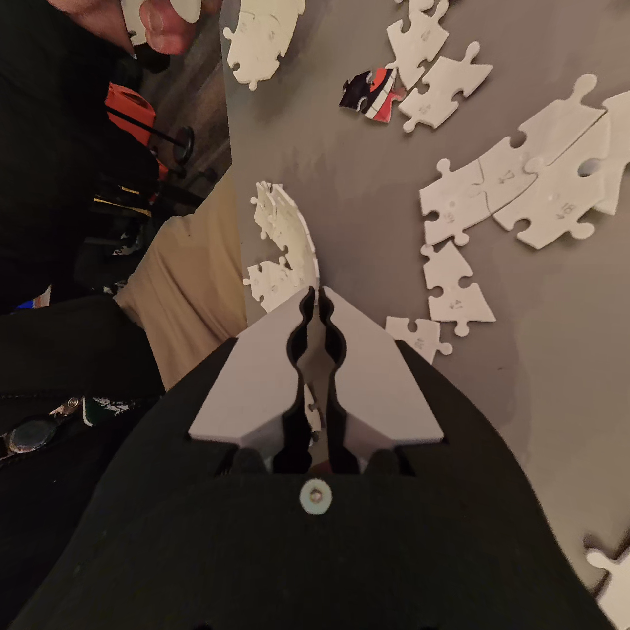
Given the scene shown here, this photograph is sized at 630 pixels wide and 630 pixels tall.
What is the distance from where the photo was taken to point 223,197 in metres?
0.316

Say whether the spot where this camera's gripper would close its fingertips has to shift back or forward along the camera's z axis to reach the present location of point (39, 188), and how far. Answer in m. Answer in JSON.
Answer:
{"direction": "forward", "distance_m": 0.127}

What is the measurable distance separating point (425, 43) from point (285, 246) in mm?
127

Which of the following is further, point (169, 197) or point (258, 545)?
point (169, 197)

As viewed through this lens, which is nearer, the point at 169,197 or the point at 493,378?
the point at 493,378

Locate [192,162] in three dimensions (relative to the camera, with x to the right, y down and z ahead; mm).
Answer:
(-786, -978, 1700)

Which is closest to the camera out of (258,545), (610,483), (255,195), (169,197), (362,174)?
(258,545)

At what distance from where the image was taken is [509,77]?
11.3 centimetres

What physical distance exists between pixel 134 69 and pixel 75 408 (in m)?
3.189

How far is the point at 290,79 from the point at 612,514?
291 millimetres

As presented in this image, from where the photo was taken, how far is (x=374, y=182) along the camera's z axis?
0.152m

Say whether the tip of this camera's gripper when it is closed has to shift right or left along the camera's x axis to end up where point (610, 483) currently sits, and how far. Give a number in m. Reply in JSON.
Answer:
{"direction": "right", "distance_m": 0.103}

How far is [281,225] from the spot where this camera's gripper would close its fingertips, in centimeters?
5.5

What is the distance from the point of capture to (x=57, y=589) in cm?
4.2

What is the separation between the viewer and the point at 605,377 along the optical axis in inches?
3.70

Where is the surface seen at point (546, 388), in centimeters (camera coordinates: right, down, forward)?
(9.1, 2.9, 10.3)

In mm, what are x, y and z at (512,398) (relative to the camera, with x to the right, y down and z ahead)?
(82, 35, 110)

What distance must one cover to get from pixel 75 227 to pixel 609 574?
519 mm

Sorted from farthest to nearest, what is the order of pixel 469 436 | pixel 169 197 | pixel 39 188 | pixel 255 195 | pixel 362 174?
pixel 169 197, pixel 39 188, pixel 255 195, pixel 362 174, pixel 469 436

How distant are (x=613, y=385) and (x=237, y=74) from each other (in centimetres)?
26.3

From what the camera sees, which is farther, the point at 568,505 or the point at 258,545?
the point at 568,505

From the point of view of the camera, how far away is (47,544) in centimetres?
19.8

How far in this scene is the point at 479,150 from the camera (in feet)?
0.392

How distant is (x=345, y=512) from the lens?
0.156ft

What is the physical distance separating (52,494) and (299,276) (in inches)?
10.45

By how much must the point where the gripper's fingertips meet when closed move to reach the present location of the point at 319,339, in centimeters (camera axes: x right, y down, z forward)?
(0.2, 3.1, 2.0)

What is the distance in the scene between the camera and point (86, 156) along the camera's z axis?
0.282 metres
